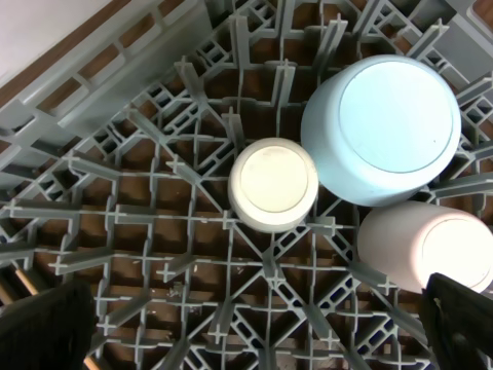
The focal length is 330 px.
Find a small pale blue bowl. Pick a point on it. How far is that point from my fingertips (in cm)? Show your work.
Where the fingertips would meet: pixel (251, 306), depth ≈ 9.5 cm
Small pale blue bowl: pixel (381, 116), depth ≈ 23.1 cm
Ahead = object depth − fingertip depth = 23.1 − 9.5 = 13.6 cm
Right of the fingertips ≈ 9.0 cm
Down from the fingertips ≈ -8.1 cm
Distance = √(ahead² + right² + down²) = √(13.6² + 9.0² + (-8.1)²) = 18.2 cm
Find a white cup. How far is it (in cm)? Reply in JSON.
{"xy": [422, 239], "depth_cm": 21.9}
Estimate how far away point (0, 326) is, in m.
0.07
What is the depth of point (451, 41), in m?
0.30
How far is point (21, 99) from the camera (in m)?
0.24
